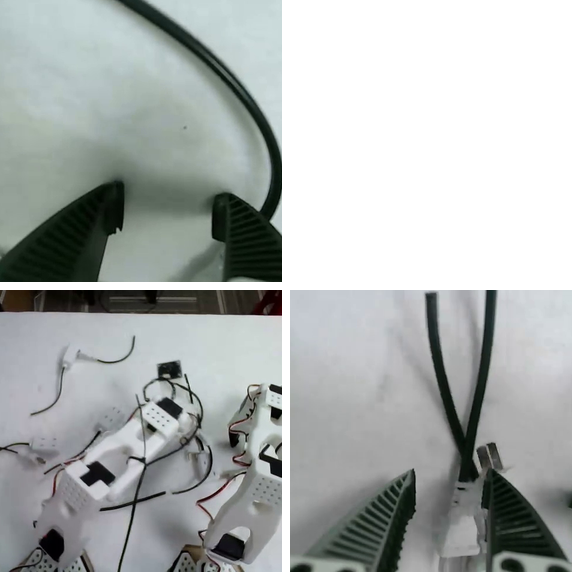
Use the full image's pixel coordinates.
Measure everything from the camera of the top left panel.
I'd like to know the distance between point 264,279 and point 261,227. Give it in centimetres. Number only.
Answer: 2.5
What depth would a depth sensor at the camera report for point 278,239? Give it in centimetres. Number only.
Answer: 10.2
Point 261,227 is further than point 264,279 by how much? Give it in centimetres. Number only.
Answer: 2.3
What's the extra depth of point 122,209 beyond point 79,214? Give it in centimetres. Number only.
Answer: 2.5
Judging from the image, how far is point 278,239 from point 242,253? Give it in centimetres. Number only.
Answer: 1.3
